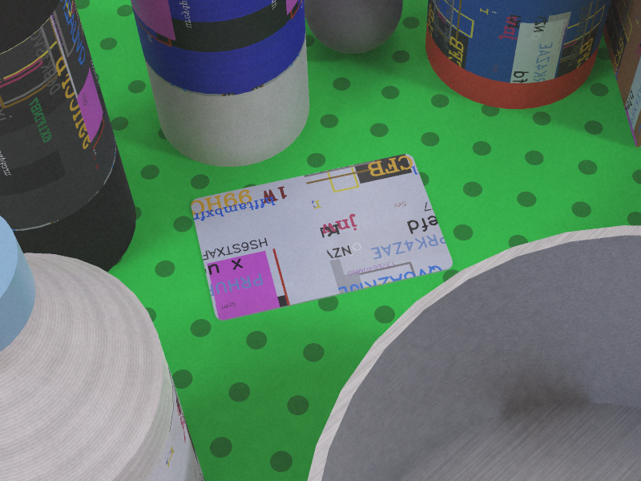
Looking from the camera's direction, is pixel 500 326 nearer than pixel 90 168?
Yes

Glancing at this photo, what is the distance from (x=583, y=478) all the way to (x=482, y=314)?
8.1 centimetres

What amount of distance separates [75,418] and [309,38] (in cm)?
26.2

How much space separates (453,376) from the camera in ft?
0.984

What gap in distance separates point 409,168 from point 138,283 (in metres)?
0.110

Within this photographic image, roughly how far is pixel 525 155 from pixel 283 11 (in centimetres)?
11.2

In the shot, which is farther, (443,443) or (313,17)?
(313,17)

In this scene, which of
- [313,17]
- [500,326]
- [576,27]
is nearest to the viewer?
[500,326]

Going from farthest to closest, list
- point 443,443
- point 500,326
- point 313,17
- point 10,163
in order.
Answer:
point 313,17, point 443,443, point 10,163, point 500,326

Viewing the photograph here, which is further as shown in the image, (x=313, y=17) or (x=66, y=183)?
(x=313, y=17)

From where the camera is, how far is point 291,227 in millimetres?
386

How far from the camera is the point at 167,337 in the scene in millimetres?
363

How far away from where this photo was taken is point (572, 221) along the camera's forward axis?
38.5cm

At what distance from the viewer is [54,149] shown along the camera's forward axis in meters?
0.319

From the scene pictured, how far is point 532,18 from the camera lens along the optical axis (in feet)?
1.233

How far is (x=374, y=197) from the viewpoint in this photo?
393mm

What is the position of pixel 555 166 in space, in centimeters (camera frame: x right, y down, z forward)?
(8.9, -2.8, 40.0)

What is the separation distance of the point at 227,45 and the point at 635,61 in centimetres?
15.6

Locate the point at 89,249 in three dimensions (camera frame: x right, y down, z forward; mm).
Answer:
(-79, 3, 363)

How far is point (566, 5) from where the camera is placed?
37.3 centimetres

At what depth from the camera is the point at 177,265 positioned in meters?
0.379

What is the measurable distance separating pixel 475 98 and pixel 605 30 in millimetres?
65

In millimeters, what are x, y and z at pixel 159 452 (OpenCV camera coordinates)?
(-36, 48, 237)
